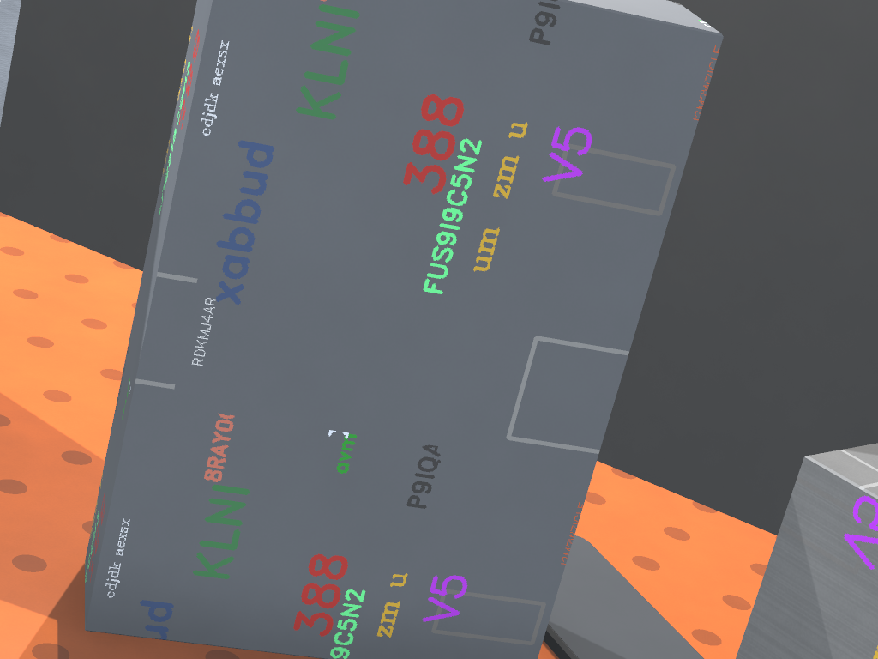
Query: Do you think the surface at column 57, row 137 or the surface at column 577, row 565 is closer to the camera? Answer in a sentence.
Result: The surface at column 577, row 565 is closest.
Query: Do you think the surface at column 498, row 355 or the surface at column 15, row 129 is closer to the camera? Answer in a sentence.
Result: The surface at column 498, row 355 is closest.
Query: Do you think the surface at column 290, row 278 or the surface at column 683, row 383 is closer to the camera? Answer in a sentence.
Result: The surface at column 290, row 278 is closest.
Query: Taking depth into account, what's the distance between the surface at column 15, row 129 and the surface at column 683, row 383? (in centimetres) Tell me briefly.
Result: About 55 cm apart.
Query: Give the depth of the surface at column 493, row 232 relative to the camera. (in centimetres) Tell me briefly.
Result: About 70 cm.
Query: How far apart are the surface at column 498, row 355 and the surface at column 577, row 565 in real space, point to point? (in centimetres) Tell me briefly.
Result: About 20 cm.
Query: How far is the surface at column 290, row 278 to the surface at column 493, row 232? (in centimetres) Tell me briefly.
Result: Approximately 8 cm.
